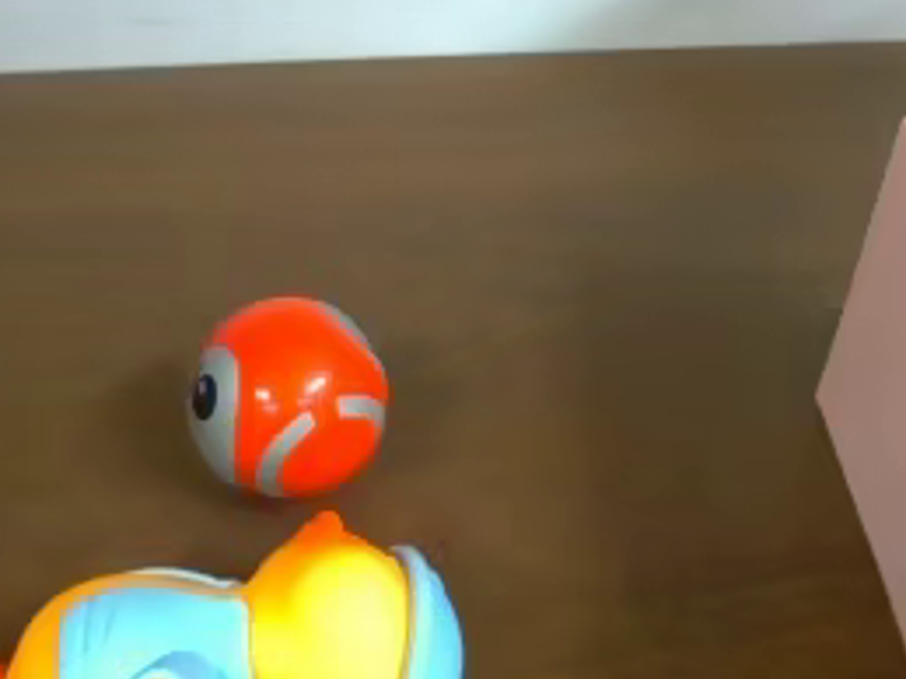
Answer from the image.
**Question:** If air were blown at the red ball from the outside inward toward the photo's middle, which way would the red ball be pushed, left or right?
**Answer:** right

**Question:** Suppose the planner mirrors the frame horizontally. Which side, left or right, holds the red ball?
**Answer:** right

